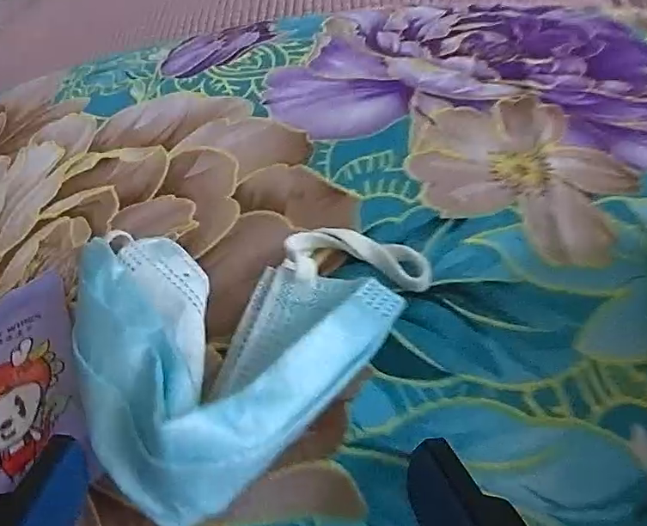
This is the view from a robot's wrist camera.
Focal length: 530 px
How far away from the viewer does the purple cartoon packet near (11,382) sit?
~141 millimeters
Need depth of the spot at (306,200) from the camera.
~195 millimeters
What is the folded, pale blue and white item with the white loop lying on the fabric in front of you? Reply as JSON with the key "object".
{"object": "face mask"}
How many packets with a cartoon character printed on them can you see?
You can see one packet with a cartoon character on it.
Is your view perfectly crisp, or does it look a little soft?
The view looks a little soft, with fine details slightly blurred.
